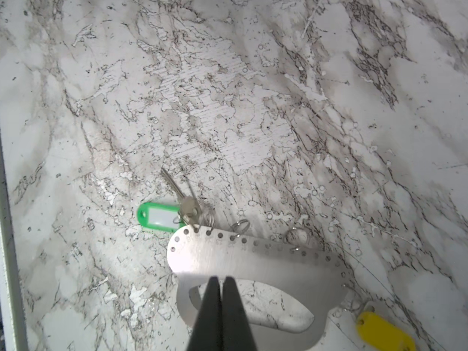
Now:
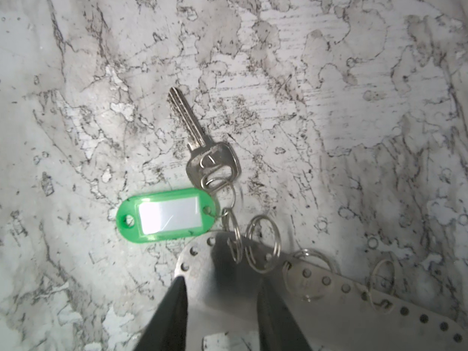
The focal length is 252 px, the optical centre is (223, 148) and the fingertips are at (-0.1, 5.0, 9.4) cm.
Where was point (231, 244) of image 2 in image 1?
[197, 232]
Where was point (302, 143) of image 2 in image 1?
[222, 171]
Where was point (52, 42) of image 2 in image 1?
[86, 149]
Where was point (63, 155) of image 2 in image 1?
[97, 206]
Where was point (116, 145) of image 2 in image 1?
[125, 194]
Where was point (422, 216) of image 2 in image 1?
[292, 195]
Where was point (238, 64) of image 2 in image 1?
[183, 139]
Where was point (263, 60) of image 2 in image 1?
[194, 134]
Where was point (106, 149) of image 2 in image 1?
[120, 198]
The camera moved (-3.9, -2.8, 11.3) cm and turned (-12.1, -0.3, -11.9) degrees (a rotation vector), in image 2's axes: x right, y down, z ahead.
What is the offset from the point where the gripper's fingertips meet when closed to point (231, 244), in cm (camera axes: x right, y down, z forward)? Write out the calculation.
Match in image 1: (197, 232)
Lens distortion: small
With the camera's turn undone = (197, 232) rotated by (12.1, 0.3, 11.9) degrees = (189, 170)
Disparity in y = 170 - 244 = -74 px
Pixels from centre = 170 - 148 = 22 px
Depth = (focal length * move down - pixels from centre * move ahead) / disparity = (252 * (-2.8) - 22 * 11.3) / (-74) = (-705.6 - 248.6) / (-74) = -954.2 / (-74) = 12.9 cm
Right of the camera: about 0.4 cm
Down from the camera: about 4.6 cm
From the fingertips = (right, down, depth) - fingertips = (0.4, 4.6, 12.9) - (-0.1, 5.0, 9.4) = (0.5, -0.4, 3.5) cm
Between the fingers? no
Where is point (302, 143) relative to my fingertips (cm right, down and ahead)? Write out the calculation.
Match in image 1: (222, 171)
Lens distortion: small
With the camera's turn undone = (222, 171) rotated by (12.1, 0.3, 11.9) degrees = (224, 117)
Disparity in x = 224 - 302 = -78 px
Pixels from centre = 224 - 223 = 1 px
Depth = (focal length * move right - pixels from centre * move ahead) / disparity = (252 * (-3.9) - 1 * 11.3) / (-78) = (-982.8 - 11.3) / (-78) = -994.1 / (-78) = 12.7 cm
Right of the camera = (x - centre x) * depth / focal length = (302 - 223) * 12.7 / 252 = 4.0 cm
Down from the camera = (y - centre y) * depth / focal length = (143 - 148) * 12.7 / 252 = -0.3 cm
From the fingertips = (right, down, depth) - fingertips = (4.0, -0.3, 12.7) - (-0.1, 5.0, 9.4) = (4.1, -5.3, 3.3) cm
Between the fingers? no
